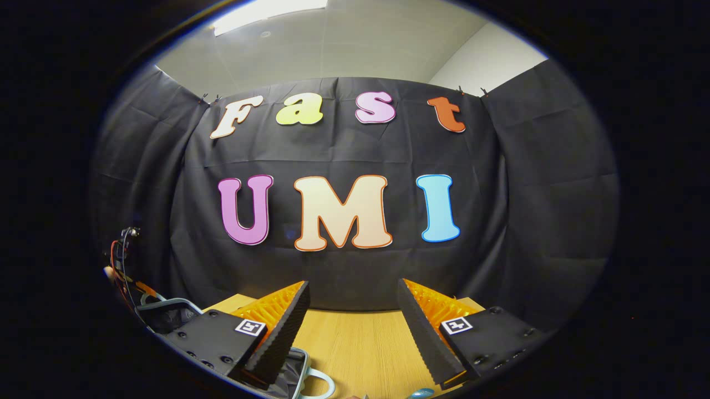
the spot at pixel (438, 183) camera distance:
0.699 m
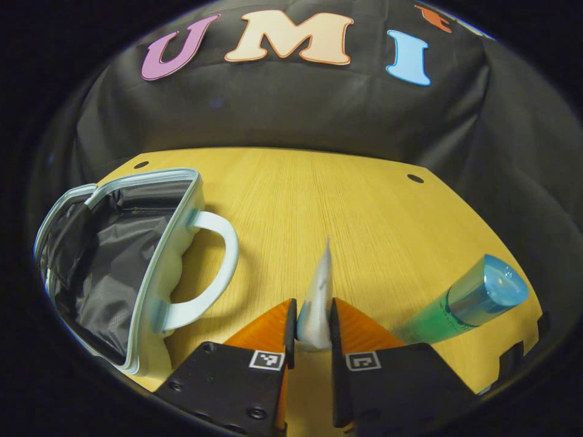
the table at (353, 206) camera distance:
0.324 m
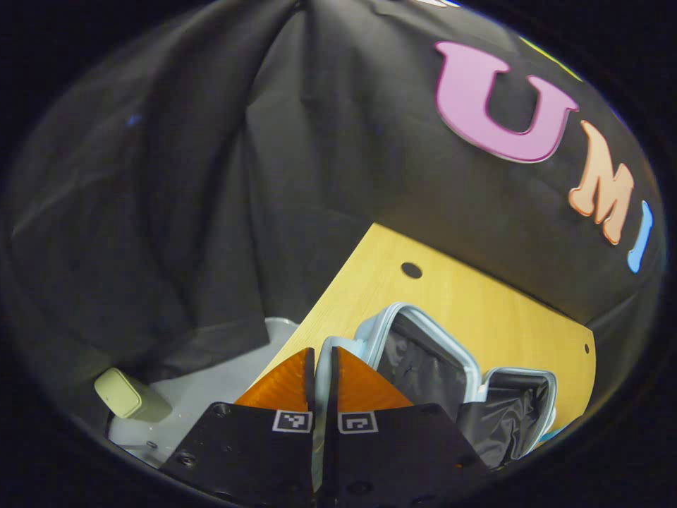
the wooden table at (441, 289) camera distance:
0.509 m
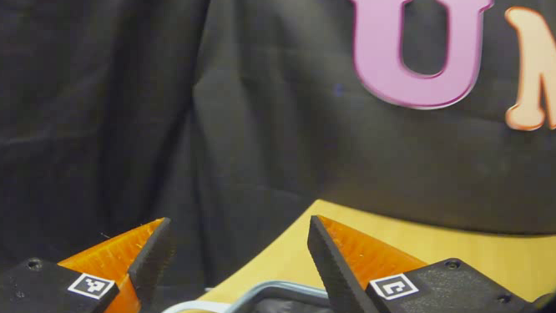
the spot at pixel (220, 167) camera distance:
0.760 m
